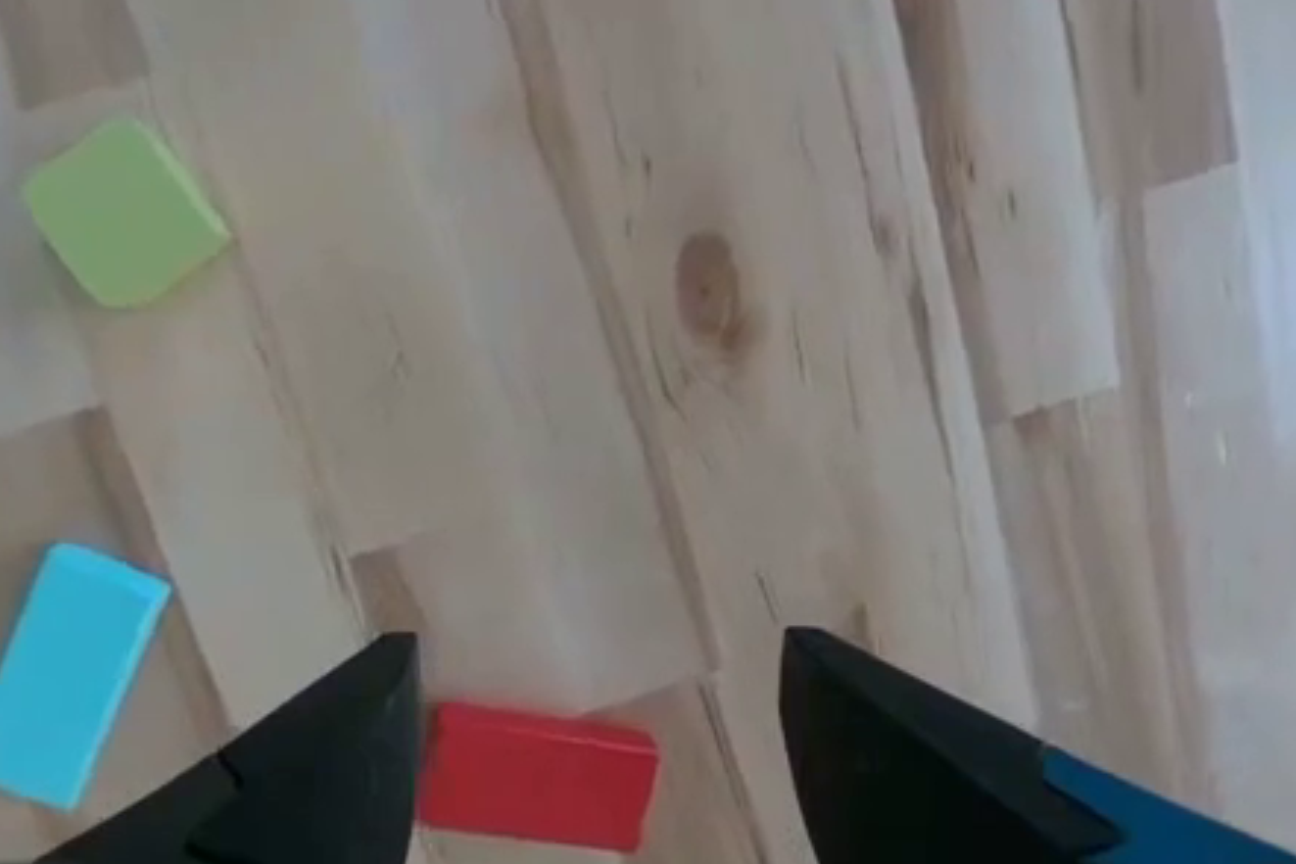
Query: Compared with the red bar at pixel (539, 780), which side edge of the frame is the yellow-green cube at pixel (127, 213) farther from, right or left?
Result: Right.
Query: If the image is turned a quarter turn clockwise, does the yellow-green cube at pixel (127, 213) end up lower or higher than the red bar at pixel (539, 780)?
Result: Higher.
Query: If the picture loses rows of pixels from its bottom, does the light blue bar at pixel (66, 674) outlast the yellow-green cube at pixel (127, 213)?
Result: No.
